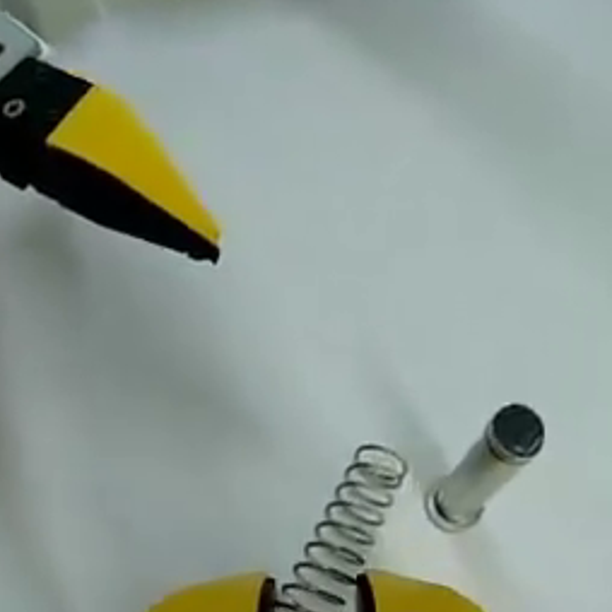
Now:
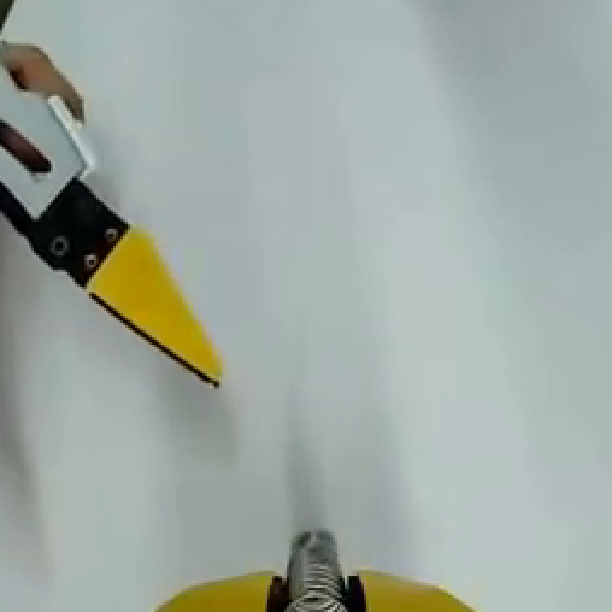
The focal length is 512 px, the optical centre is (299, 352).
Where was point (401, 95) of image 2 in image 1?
[337, 86]
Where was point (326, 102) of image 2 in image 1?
[271, 105]
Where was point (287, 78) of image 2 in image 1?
[227, 97]
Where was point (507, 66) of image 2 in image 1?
[418, 50]
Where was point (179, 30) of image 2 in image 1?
hidden
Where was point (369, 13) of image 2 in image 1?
[281, 40]
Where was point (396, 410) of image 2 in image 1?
[459, 325]
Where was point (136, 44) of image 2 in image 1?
hidden
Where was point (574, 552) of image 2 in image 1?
out of view
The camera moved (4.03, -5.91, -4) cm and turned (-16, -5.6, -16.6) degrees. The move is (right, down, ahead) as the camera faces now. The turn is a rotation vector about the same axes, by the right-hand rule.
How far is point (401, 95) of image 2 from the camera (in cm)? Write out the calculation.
Match in image 1: (337, 86)
Lens distortion: too large to triangulate
Depth: about 24.0 cm
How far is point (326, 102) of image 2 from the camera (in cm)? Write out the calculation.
Match in image 1: (271, 105)
Lens distortion: too large to triangulate
Depth: about 23.8 cm
